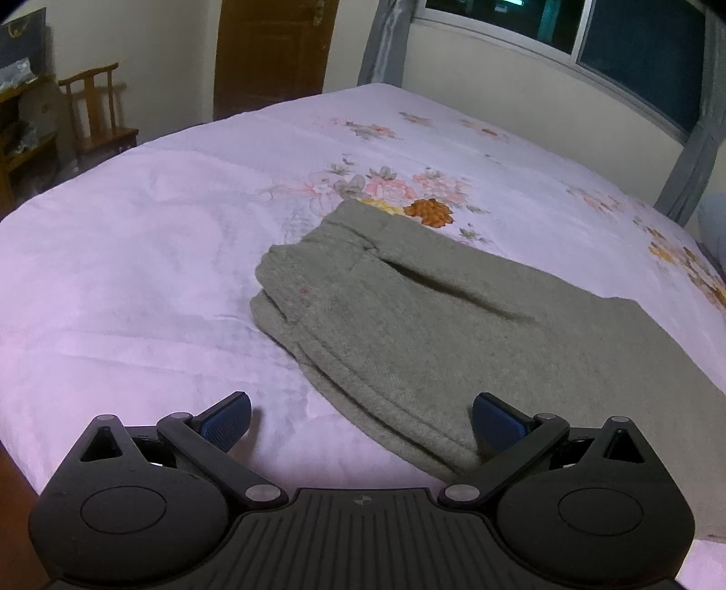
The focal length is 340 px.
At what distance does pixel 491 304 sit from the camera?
0.724ft

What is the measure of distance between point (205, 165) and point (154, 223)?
14.1 centimetres

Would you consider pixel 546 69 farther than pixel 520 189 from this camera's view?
Yes

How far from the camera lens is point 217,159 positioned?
0.381 meters

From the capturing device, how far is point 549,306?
250 millimetres

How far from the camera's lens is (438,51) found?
1296 mm

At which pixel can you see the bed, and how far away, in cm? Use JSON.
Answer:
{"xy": [136, 254], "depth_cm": 23.1}

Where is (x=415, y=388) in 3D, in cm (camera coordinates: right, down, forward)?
(2.6, 3.8, 16.8)

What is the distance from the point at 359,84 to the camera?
1.409 m

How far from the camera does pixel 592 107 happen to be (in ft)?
3.803

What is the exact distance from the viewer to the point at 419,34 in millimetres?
1265

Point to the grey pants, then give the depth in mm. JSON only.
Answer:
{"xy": [453, 327], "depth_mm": 218}

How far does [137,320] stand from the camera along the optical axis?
0.615 ft

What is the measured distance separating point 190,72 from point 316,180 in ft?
7.087

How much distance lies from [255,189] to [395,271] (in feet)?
0.699

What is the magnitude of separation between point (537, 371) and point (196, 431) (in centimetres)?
20.4

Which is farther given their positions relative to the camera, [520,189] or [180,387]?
[520,189]

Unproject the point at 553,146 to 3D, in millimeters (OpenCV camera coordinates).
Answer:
(959, -844, 1371)

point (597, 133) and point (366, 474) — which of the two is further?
point (597, 133)
